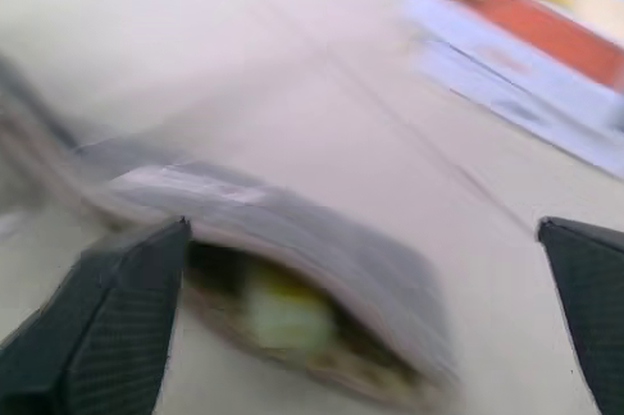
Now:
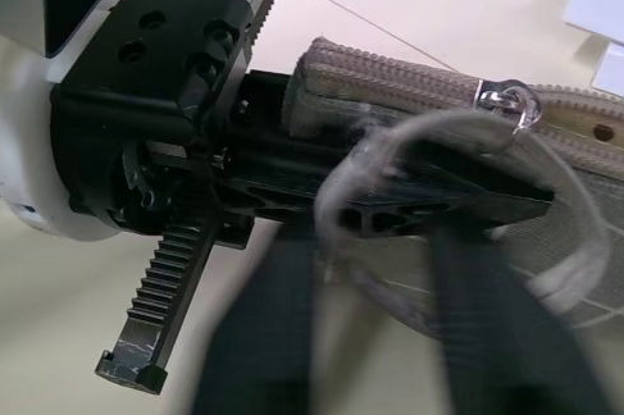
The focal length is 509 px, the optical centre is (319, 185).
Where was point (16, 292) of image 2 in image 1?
out of view
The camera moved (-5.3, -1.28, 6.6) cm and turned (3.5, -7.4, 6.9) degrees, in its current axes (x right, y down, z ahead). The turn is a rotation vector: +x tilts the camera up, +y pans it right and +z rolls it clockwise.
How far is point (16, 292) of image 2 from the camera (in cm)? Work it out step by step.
Match in image 1: out of view, so can't triangulate
Depth ≈ 18.8 cm
